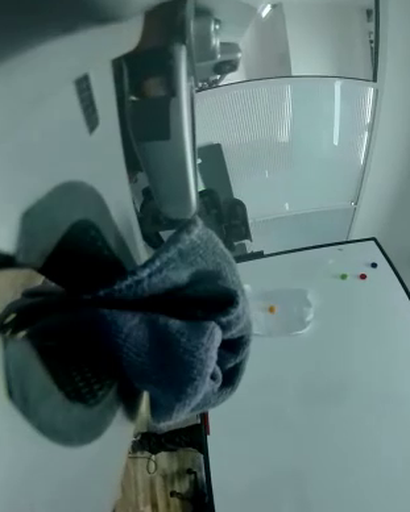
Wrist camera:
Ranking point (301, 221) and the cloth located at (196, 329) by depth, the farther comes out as point (301, 221).
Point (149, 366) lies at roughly 6.9 cm from the camera.
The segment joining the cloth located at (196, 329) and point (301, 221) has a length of 250.3 cm.
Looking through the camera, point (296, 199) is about 208.4 cm away.
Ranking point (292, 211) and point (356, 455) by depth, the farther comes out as point (292, 211).
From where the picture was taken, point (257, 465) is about 35.2 cm away.
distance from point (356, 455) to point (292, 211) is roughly 227.6 cm
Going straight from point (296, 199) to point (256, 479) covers 233.9 cm.
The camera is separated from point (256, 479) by 32.1 cm.
